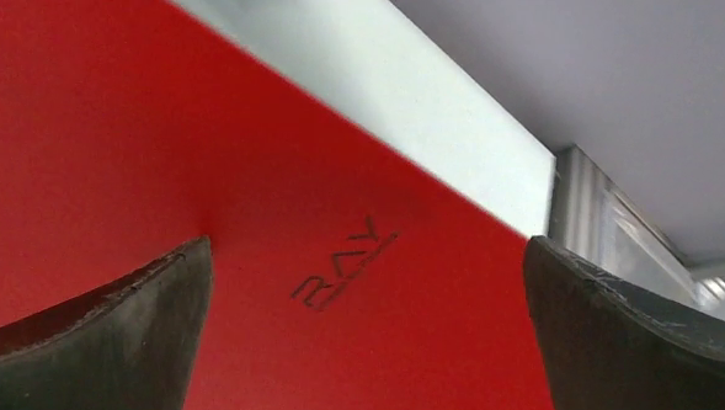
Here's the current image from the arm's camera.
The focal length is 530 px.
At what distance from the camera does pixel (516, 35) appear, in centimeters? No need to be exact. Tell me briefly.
Roughly 56cm.
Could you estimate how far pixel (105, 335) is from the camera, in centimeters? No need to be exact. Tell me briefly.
Depth: 9cm.
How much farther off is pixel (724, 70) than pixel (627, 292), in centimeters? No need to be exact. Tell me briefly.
43cm farther.
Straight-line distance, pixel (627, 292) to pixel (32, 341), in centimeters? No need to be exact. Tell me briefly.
About 10cm apart.
